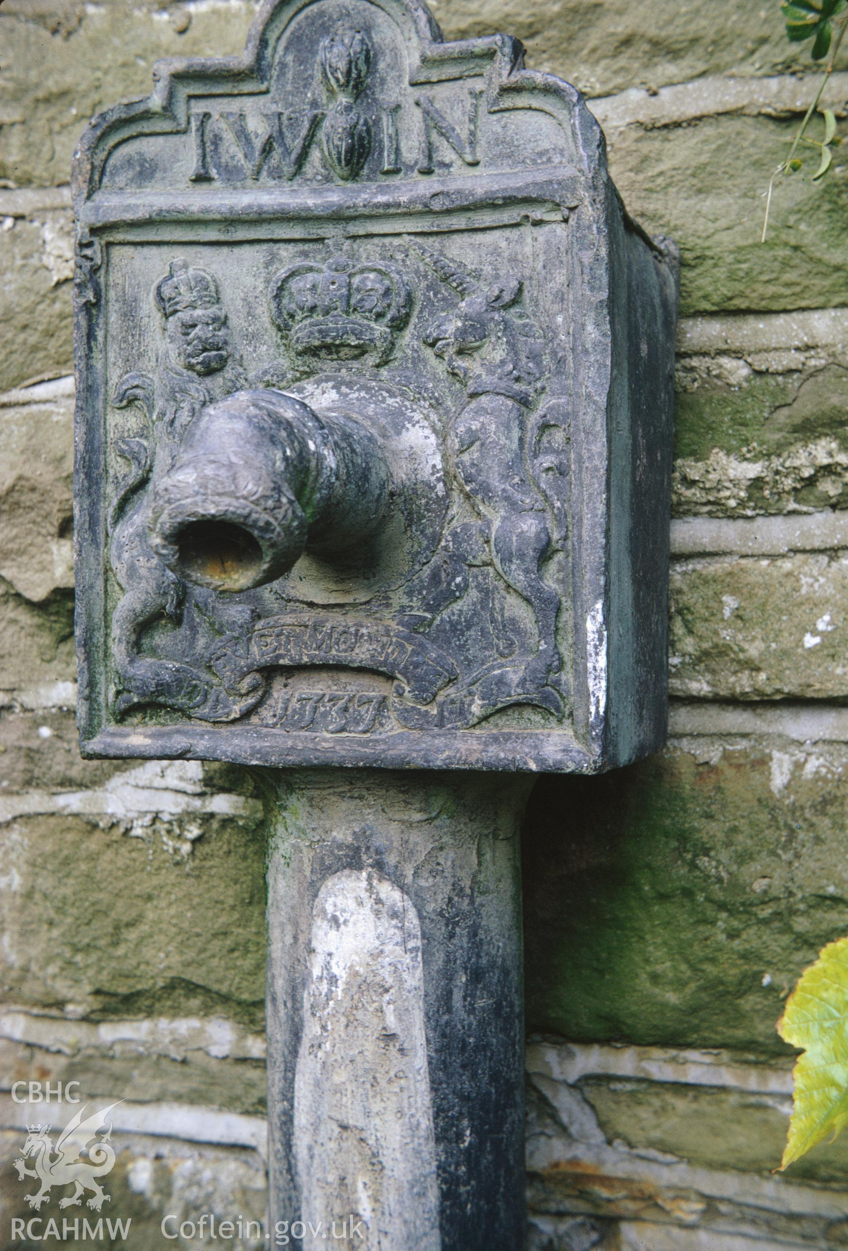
Does the pump spout located at (265, 492) surpass 2 in in width? Return a boolean.
True
